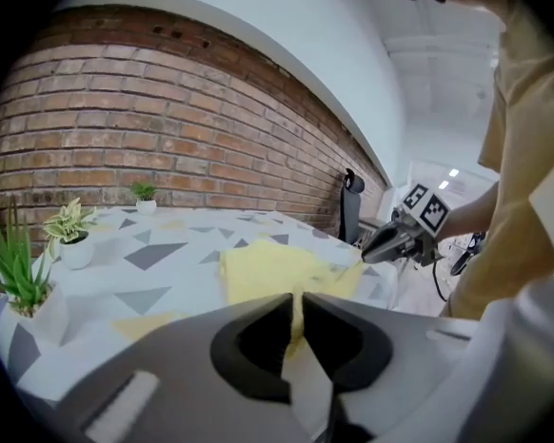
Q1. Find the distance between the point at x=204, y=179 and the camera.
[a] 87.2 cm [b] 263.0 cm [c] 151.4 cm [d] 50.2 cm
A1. d

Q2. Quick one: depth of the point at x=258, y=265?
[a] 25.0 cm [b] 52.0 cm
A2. a

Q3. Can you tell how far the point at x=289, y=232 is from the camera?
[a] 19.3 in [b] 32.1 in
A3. a

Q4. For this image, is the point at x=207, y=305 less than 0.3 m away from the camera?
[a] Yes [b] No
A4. a

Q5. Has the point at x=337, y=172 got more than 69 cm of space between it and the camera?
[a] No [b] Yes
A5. b

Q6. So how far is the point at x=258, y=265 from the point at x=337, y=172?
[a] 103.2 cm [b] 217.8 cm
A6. a

